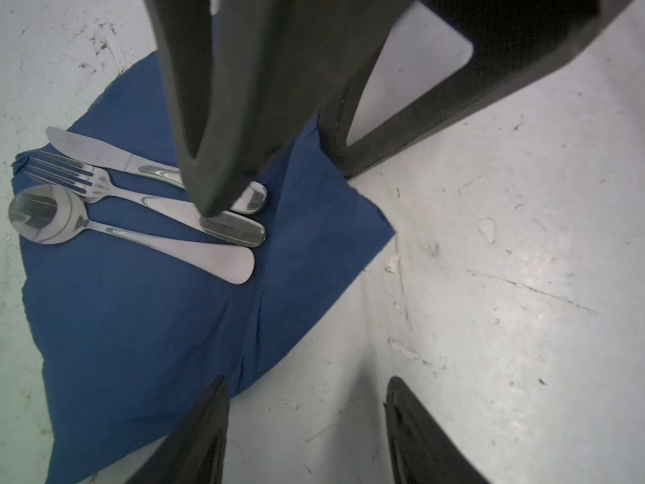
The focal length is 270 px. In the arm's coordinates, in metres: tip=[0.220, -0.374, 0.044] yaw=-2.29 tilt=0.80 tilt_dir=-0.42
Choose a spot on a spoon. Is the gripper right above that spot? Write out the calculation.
Spoon: at (190, 253)
Spot straight below the gripper: (324, 383)
Gap right in the picture: about -0.069 m
Gap up in the picture: about 0.056 m
Picture right, in the arm's axes = (cos(yaw), sin(yaw)) = (cos(-2.29), sin(-2.29)) = (-0.659, -0.752)
Picture up, in the arm's axes = (-sin(yaw), cos(yaw)) = (0.752, -0.659)
Move = gap right * picture right + gap up * picture up = -0.069 * (-0.659, -0.752) + 0.056 * (0.752, -0.659) = (0.088, 0.015) m
Goal = tip + move = (0.220, -0.374) + (0.088, 0.015) = (0.308, -0.359) m
Length of the move = sqrt(0.088^2 + 0.015^2) = 0.089 m
Lined up (within 0.02 m)? 0.089 >= 0.02, so no
